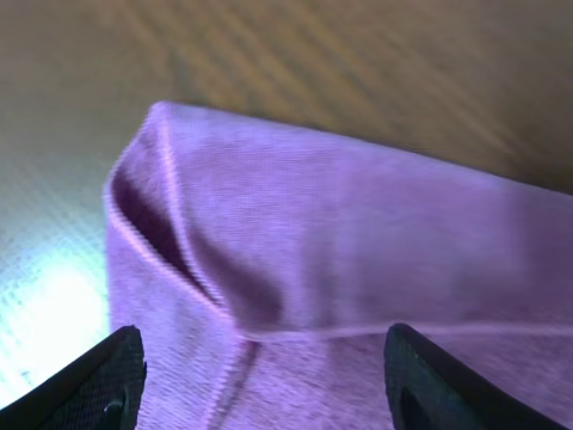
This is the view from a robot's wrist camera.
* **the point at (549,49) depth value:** 0.194 m
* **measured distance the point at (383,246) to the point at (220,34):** 0.131 m
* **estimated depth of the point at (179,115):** 0.176 m
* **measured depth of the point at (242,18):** 0.191 m
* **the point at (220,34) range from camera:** 0.190 m
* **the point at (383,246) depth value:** 0.184 m
